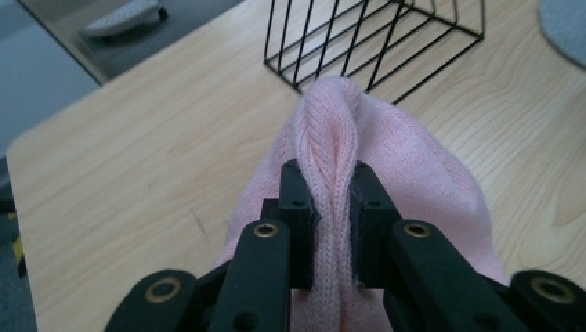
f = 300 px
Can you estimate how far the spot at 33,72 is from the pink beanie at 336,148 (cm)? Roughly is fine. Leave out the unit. 141
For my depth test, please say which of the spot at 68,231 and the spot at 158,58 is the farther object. spot at 158,58
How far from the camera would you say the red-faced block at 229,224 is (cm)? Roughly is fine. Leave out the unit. Red-faced block not found.
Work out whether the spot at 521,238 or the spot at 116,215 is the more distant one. spot at 116,215
